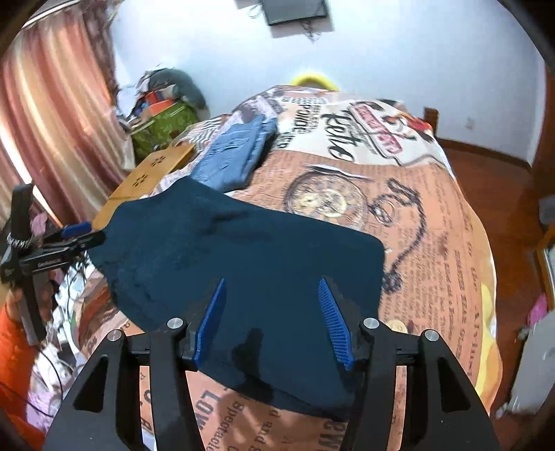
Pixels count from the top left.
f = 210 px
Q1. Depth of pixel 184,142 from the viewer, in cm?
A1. 95 cm.

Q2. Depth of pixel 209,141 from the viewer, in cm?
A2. 94 cm.

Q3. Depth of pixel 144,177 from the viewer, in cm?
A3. 77 cm.

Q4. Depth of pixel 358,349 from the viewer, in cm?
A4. 6 cm.

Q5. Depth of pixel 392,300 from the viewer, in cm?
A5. 20 cm.

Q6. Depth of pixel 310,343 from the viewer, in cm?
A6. 15 cm.

